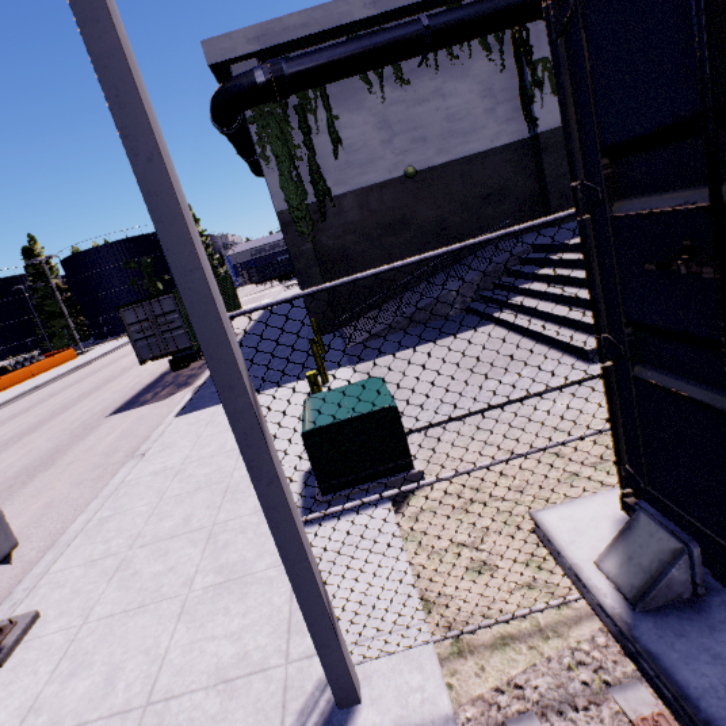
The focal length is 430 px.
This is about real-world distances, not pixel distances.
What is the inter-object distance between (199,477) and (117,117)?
6707 millimetres

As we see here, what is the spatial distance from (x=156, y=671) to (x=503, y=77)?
1909 centimetres

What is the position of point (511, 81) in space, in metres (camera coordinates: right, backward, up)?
(5.40, -15.84, 10.37)

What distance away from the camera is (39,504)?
9.25 meters

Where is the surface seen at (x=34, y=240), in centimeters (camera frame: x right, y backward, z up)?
(-4593, -5761, 1721)

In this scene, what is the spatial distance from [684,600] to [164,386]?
1835 cm

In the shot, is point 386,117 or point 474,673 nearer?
point 474,673

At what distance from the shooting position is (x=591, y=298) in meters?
2.04

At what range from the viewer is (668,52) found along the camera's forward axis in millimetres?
1333

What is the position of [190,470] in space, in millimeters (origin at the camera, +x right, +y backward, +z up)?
(-3291, -8121, -2015)

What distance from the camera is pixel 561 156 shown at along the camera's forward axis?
16237 millimetres

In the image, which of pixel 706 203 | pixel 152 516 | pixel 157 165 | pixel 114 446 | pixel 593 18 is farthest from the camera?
pixel 114 446

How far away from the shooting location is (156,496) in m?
7.48

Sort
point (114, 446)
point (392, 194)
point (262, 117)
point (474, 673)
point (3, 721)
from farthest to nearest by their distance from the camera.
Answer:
1. point (392, 194)
2. point (262, 117)
3. point (114, 446)
4. point (3, 721)
5. point (474, 673)

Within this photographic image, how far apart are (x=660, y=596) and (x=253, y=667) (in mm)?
3366

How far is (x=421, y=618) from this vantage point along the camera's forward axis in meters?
3.85

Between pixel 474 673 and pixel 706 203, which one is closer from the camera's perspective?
pixel 706 203

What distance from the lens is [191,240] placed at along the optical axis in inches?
92.3

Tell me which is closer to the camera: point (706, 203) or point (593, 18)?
point (706, 203)

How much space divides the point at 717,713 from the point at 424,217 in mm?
16728

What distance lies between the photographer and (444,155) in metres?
16.2

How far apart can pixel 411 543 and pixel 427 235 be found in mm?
14008

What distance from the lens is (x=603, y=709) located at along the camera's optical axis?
2.96 metres
